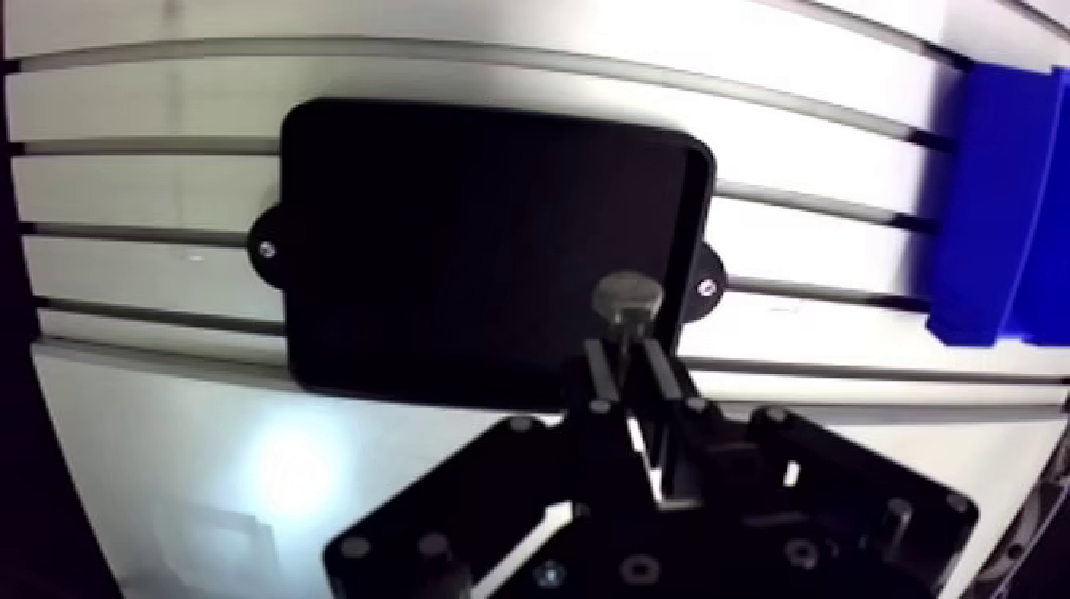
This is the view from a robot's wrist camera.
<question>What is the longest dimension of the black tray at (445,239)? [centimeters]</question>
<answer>23.2 centimetres</answer>
